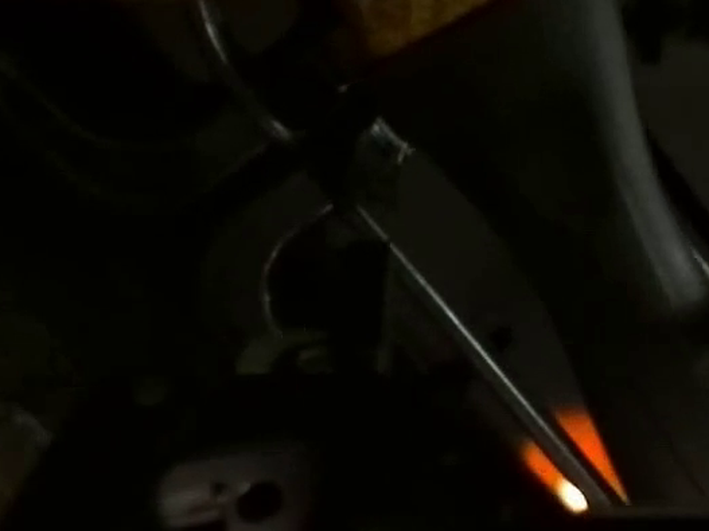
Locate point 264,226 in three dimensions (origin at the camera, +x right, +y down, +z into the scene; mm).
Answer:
(-22, -10, 241)

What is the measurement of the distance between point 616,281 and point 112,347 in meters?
0.18

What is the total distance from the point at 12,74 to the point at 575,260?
146 mm

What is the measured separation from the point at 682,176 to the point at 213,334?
0.13 m

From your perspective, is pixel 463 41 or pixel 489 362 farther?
pixel 489 362

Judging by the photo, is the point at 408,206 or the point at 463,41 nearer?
the point at 463,41

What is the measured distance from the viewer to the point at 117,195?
24.1 cm

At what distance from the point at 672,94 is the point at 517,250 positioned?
8.5 cm

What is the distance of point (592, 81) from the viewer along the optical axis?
14.8cm

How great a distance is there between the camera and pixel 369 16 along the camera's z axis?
15.0 cm

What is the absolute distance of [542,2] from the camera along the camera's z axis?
0.476ft

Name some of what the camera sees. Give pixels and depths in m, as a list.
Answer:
- handle (622, 235): 0.150 m

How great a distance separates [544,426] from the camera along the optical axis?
0.23m

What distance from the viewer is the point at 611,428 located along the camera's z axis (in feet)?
0.52

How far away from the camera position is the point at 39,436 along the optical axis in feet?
0.35

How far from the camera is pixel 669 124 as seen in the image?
223mm

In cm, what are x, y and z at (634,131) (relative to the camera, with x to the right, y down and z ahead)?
(4.4, -2.1, 15.1)

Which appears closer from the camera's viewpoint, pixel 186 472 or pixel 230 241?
pixel 186 472
